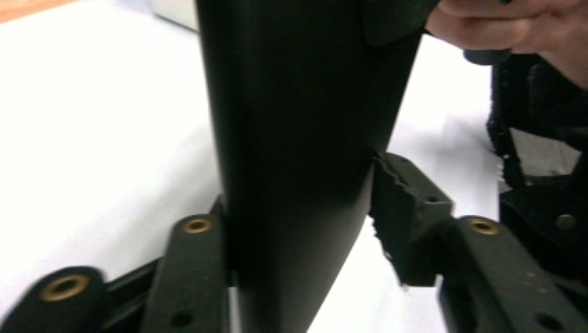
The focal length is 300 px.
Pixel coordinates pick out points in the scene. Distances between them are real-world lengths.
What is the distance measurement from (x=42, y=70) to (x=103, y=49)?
58mm

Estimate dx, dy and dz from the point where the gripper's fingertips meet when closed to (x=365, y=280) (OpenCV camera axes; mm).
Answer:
(36, 66, 78)

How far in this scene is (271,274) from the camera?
77 millimetres

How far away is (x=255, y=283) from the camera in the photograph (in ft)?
0.25

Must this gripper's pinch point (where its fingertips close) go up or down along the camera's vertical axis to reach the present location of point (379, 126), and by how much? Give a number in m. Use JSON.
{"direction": "up", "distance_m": 0.020}

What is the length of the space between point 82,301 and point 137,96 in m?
0.25

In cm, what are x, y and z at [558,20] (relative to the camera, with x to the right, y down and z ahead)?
(13.2, -7.3, 14.9)

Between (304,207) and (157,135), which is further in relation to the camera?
(157,135)

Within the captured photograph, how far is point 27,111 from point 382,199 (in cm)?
28.0

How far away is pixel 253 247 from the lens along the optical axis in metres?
0.07

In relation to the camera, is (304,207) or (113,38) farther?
(113,38)

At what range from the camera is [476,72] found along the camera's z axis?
1.370ft

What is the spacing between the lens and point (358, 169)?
97 mm

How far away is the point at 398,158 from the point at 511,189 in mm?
241

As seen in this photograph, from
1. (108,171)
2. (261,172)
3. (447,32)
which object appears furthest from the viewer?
(108,171)

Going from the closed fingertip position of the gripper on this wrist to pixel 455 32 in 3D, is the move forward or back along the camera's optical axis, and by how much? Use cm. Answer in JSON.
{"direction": "forward", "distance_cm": 3.6}

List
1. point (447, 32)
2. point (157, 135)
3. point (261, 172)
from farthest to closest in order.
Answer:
1. point (157, 135)
2. point (447, 32)
3. point (261, 172)

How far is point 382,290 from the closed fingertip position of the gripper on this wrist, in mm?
114

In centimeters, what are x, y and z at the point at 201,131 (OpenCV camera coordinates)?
(-7.7, -3.0, 25.3)

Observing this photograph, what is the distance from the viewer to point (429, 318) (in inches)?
7.24

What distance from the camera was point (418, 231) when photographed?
7.7 cm

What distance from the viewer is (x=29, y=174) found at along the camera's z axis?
0.20m

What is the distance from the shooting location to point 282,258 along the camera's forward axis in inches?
3.05

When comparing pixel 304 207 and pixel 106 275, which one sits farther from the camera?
pixel 106 275

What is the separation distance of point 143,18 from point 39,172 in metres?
0.24

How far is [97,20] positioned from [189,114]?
0.634ft

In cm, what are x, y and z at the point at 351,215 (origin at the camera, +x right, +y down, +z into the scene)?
(2.3, 2.0, 12.2)
